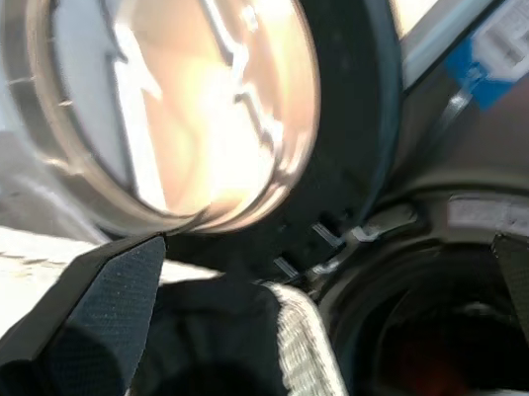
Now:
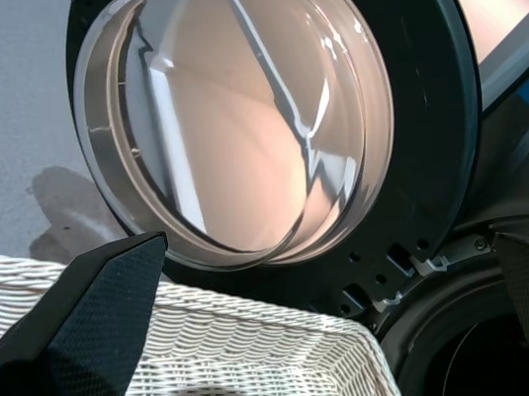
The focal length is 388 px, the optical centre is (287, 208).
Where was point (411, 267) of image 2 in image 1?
[340, 235]
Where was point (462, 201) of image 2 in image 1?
[384, 171]
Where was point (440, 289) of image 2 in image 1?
[370, 257]
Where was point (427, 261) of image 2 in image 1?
[355, 229]
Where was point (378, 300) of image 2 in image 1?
[309, 268]
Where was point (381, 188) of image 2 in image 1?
[309, 157]
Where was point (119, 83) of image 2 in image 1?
[44, 44]
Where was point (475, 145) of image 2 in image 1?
[396, 115]
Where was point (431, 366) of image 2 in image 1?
[361, 330]
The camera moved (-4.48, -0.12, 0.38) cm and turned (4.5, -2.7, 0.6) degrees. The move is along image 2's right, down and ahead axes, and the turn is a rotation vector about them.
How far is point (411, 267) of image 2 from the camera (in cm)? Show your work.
In image 1: (340, 235)
Lens distortion: small
Corrected for the turn = (340, 235) rotated by (-4.5, 2.7, -0.6) degrees = (360, 266)
Disparity in x = 360 - 411 = -51 px
Pixels from centre = 360 - 287 = 73 px
Depth = (focal length * move right - pixels from centre * move ahead) / disparity = (388 * (-4.48) - 73 * 0.38) / (-51) = (-1738.24 - 27.74) / (-51) = -1765.98 / (-51) = 34.6 cm
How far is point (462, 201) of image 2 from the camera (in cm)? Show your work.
In image 1: (384, 171)
Lens distortion: small
Corrected for the turn = (384, 171) rotated by (-4.5, 2.7, -0.6) degrees = (403, 200)
Disparity in x = 403 - 462 = -59 px
Pixels from centre = 403 - 287 = 116 px
Depth = (focal length * move right - pixels from centre * move ahead) / disparity = (388 * (-4.48) - 116 * 0.38) / (-59) = (-1738.24 - 44.08) / (-59) = -1782.32 / (-59) = 30.2 cm
